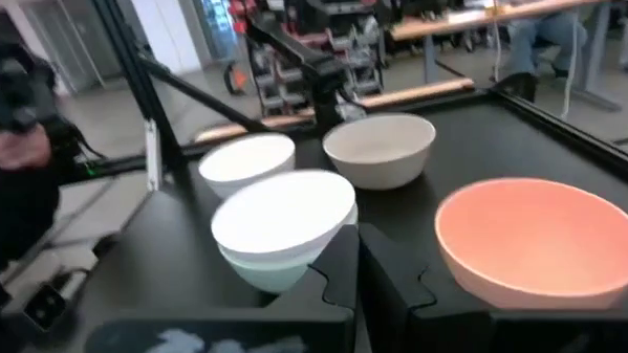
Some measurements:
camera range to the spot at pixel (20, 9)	4229 mm
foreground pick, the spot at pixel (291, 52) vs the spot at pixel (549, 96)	The spot at pixel (291, 52)
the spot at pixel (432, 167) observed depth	526 mm
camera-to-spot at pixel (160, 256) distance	474 mm
